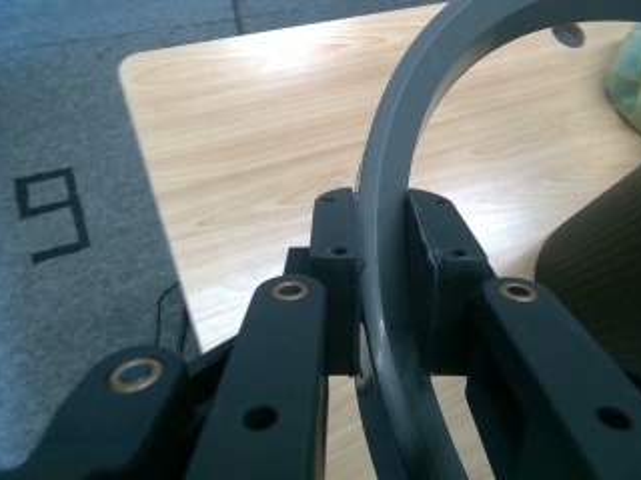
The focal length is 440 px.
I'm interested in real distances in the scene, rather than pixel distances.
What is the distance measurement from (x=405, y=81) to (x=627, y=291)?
284 millimetres

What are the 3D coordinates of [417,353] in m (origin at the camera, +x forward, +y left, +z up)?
(0.088, -0.020, -0.023)

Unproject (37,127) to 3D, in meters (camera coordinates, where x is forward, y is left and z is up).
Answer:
(1.122, 0.696, 0.279)

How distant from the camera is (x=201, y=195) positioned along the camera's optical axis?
1.347 ft

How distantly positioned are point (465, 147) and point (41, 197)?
1.000 metres

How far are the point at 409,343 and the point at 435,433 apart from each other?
1.8cm

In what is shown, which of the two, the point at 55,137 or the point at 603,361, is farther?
the point at 55,137

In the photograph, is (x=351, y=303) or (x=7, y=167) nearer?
(x=351, y=303)

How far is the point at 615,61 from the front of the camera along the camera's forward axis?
500 millimetres

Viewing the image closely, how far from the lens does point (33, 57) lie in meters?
1.194

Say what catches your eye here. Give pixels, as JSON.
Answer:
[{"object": "band", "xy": [391, 201]}]

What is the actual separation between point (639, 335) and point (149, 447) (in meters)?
0.347

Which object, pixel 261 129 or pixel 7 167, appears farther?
pixel 7 167

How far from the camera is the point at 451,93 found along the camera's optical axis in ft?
1.610

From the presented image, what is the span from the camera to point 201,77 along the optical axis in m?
0.459

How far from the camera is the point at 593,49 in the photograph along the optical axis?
549 millimetres

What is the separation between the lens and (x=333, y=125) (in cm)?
45.6

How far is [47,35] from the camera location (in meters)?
1.226
